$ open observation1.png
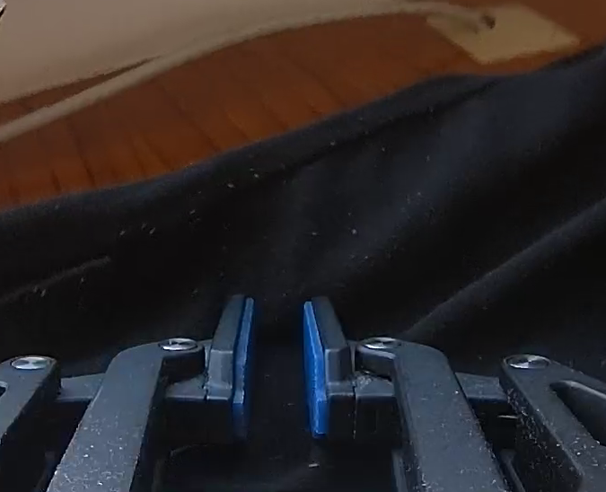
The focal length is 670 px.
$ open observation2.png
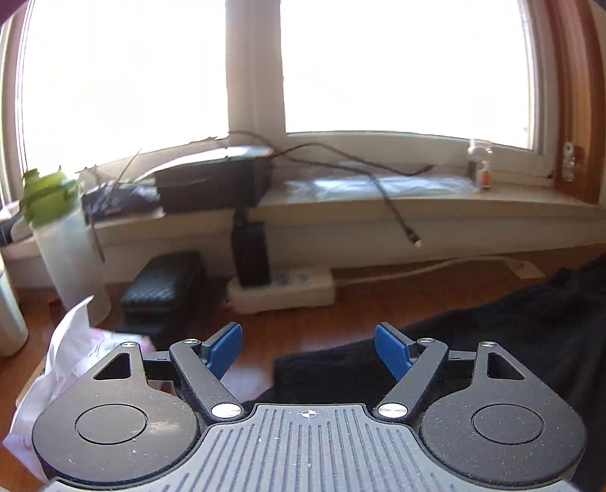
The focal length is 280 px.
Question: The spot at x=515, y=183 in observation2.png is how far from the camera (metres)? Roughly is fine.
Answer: Approximately 0.50 metres.

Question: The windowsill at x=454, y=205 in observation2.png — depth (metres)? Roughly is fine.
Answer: Approximately 0.36 metres.

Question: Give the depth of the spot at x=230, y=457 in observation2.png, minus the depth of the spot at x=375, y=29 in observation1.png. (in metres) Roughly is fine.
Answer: -0.30 metres.

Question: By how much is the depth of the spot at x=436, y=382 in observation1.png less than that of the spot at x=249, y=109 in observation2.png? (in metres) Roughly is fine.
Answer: 0.32 metres.

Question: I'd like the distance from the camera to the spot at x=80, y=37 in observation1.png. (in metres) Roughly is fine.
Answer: Approximately 0.30 metres.

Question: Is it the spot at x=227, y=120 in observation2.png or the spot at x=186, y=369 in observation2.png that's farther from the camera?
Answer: The spot at x=227, y=120 in observation2.png.

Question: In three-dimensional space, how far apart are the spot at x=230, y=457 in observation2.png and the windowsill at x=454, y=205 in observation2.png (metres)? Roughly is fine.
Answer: Approximately 0.40 metres.

